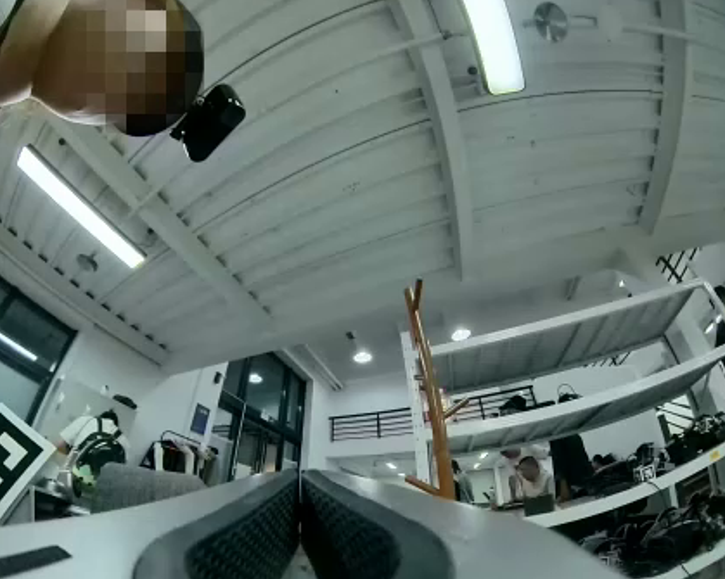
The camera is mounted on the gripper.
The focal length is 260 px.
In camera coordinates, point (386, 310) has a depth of 229 cm.
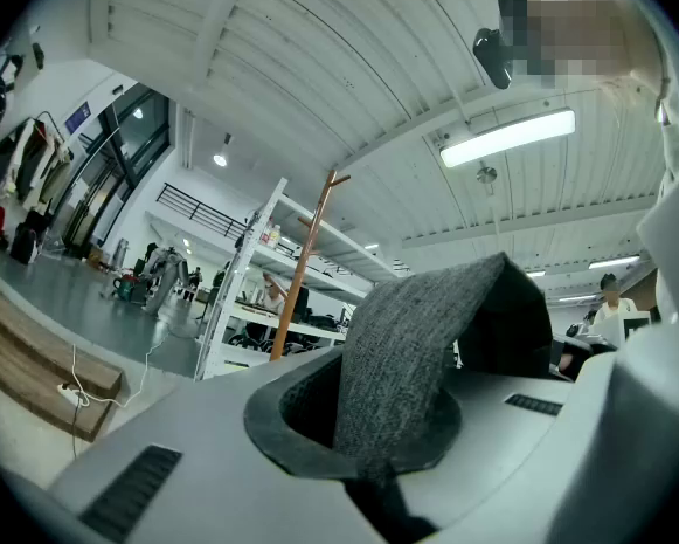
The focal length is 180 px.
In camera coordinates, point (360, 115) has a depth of 132 cm.
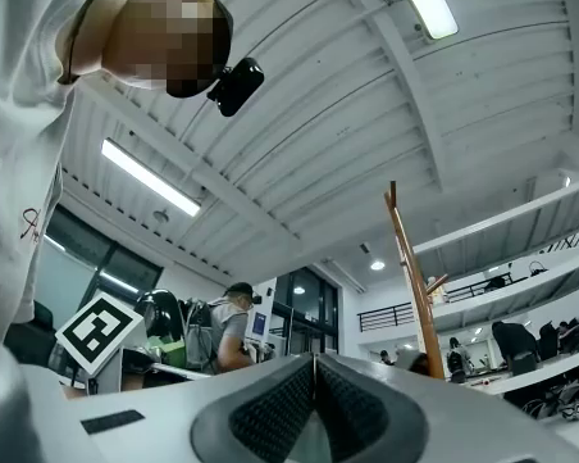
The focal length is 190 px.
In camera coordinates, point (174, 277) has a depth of 309 cm.
